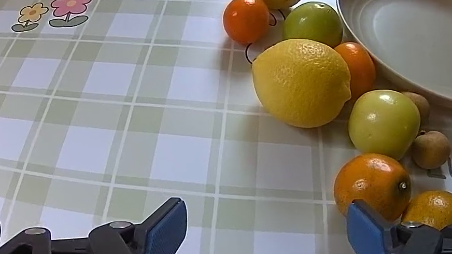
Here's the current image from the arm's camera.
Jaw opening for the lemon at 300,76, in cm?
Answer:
5.7 cm
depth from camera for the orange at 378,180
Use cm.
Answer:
18.7 cm
